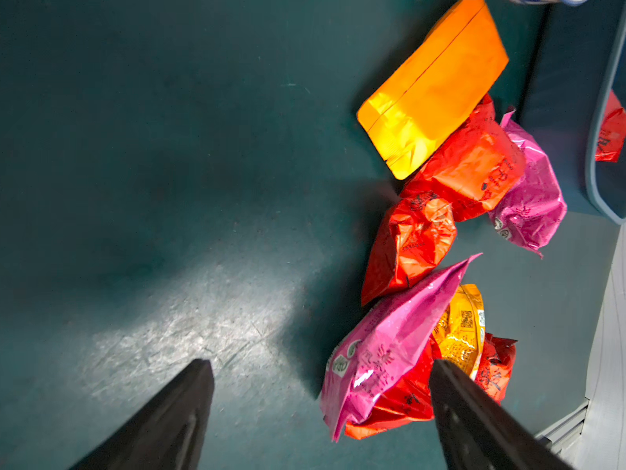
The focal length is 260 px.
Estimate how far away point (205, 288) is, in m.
0.137
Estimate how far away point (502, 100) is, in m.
0.241
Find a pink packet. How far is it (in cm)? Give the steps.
Location: (377, 353)
Edge pixels: (323, 414), (458, 263)
Apparent size = √((458 − 323)² + (414 − 263)²) = 203 px
Physical size ≈ 12.1 cm
Depth = focal length × physical size ÷ apparent size = 260 × 12.1 ÷ 203 = 15.5 cm
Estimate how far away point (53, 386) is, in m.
0.112
